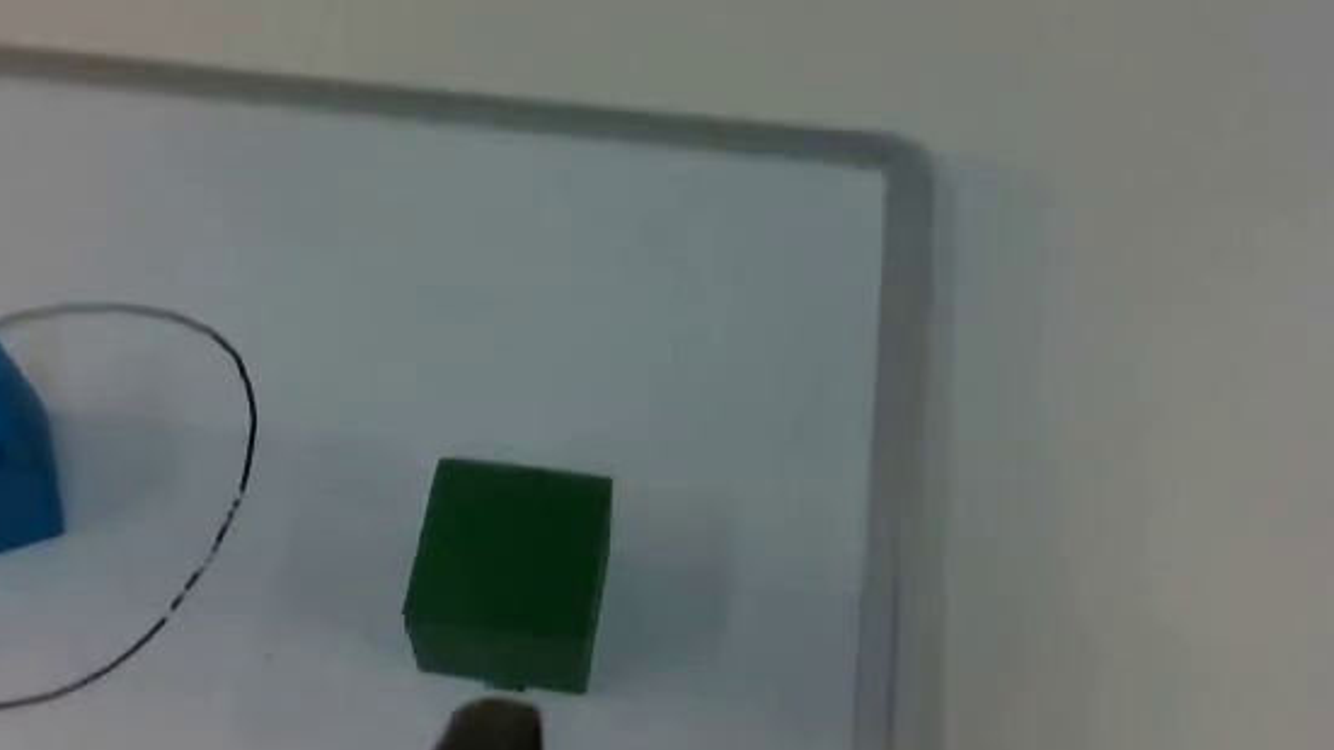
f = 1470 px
Prompt: As seen in the photo, which lies farther from the camera: the green cube @ <509, 572> or the whiteboard @ <562, 267>?
Response: the whiteboard

Prompt: Estimate the green cube @ <509, 572>'s real width, not how big it looks in the image. A rough figure will do.
Response: 5 cm

Prompt: Tell me the distance from the camera to the drawn circle @ <236, 385>. A rough figure will do.
Response: 47 cm

